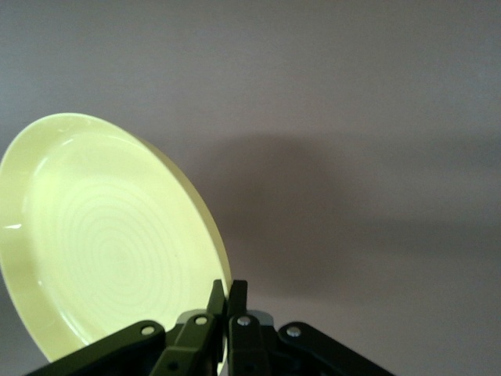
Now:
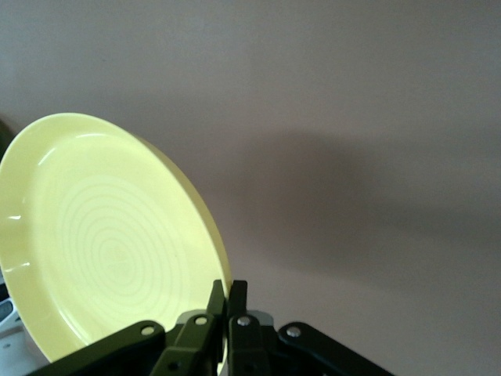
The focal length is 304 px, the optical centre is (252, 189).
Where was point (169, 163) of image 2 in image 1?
moved
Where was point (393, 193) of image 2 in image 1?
[346, 244]
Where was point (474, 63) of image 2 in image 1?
[407, 99]
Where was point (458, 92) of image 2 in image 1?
[396, 129]
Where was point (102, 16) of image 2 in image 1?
[16, 77]
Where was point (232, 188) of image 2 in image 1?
hidden
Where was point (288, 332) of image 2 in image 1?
on the gripper
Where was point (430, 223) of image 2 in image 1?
[392, 275]
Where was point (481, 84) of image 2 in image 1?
[419, 120]
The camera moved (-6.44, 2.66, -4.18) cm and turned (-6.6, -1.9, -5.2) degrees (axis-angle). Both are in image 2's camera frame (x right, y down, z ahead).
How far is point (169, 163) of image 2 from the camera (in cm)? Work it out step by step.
Match in image 1: it moved, so can't triangulate
Depth by eye: about 14.7 cm
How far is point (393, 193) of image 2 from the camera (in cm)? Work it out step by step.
Match in image 1: (346, 244)
Lens distortion: small
Corrected for the turn = (346, 244) rotated by (6.6, 1.9, 5.2) degrees = (352, 218)
Disparity in x = 352 - 393 = -41 px
Pixels from centre = 352 - 252 = 100 px
Depth = (focal length * move right - pixels from centre * move ahead) / disparity = (304 * (-6.44) - 100 * (-4.18)) / (-41) = (-1957.76 - (-418)) / (-41) = -1539.76 / (-41) = 37.6 cm
